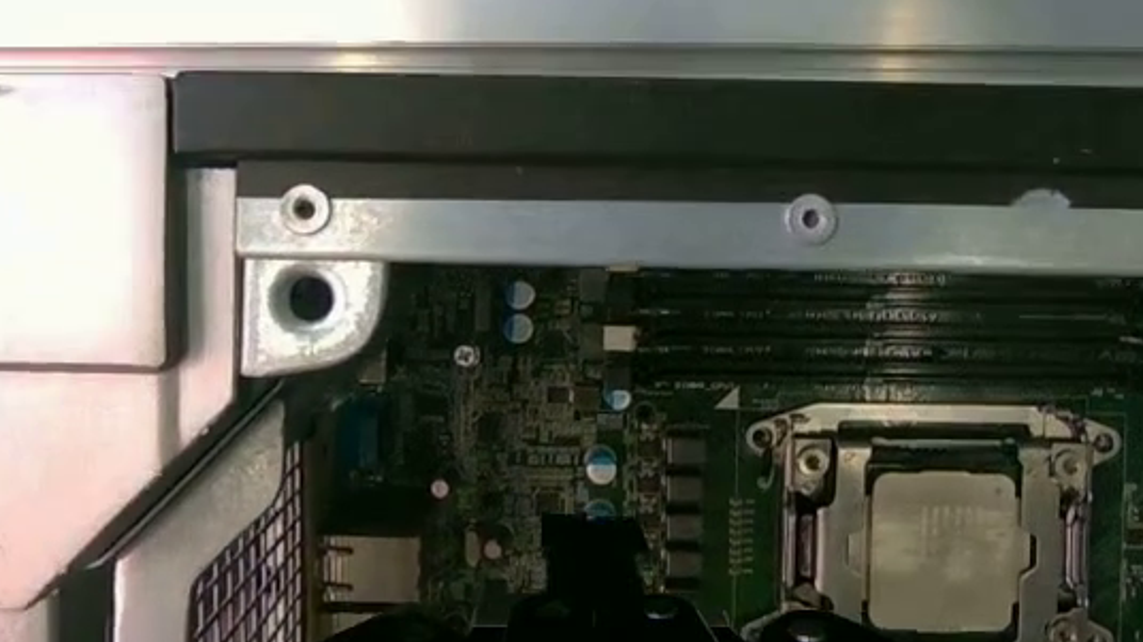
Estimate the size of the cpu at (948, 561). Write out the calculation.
True size ≈ 4.4 cm
Opposite edges: (948, 472), (948, 632)
Apparent size = 632 − 472 = 160 px
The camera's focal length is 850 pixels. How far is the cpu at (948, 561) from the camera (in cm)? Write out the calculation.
Distance = focal length × true size / apparent size = 850 × 4.4 / 160 = 23.4 cm
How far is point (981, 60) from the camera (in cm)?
25.7
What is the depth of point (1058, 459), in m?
0.228
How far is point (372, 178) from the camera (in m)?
0.085
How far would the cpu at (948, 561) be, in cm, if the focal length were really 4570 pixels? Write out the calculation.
Distance = focal length × true size / apparent size = 4570 × 4.4 / 160 = 125.7 cm
